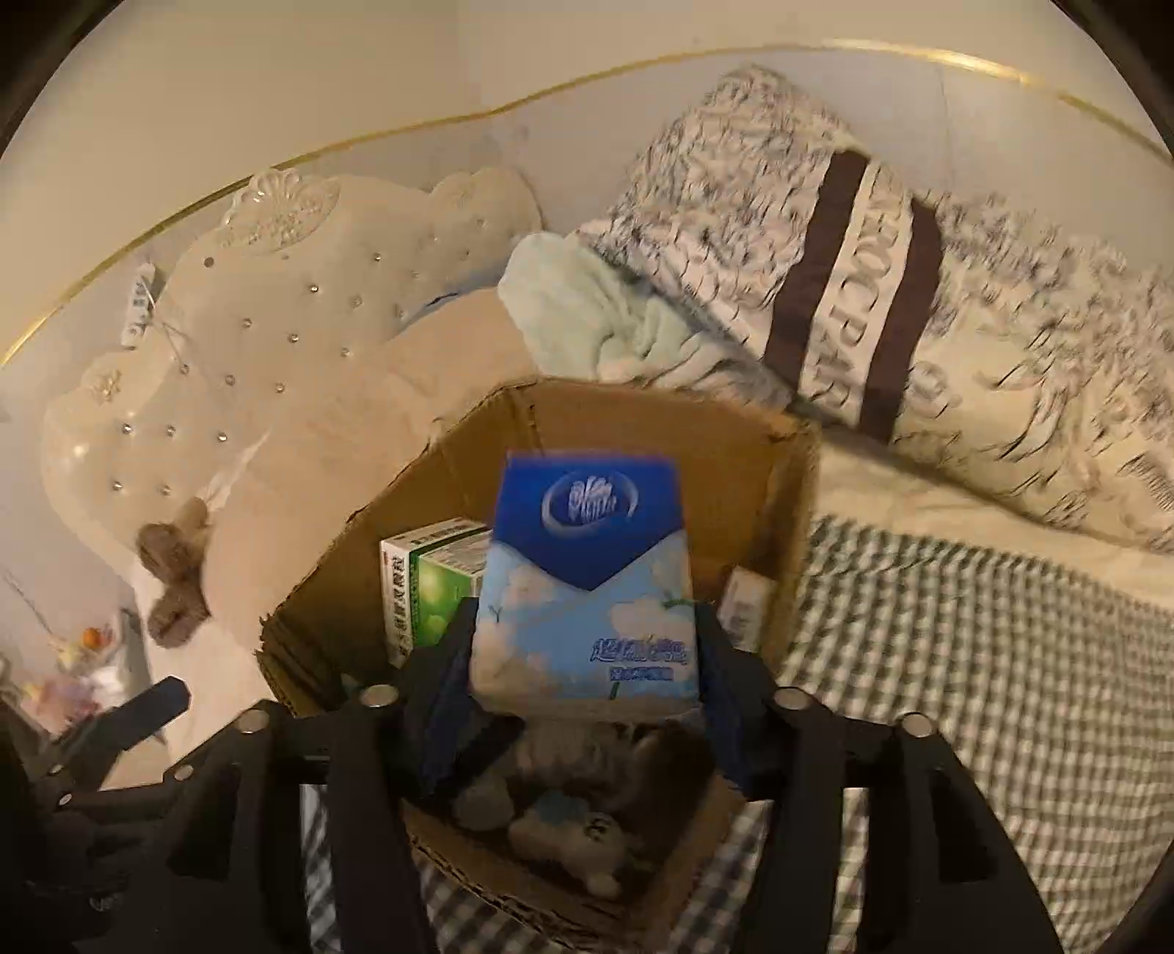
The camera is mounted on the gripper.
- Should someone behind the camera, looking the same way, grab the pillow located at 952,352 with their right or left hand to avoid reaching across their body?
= right
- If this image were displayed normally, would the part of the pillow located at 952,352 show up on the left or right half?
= right
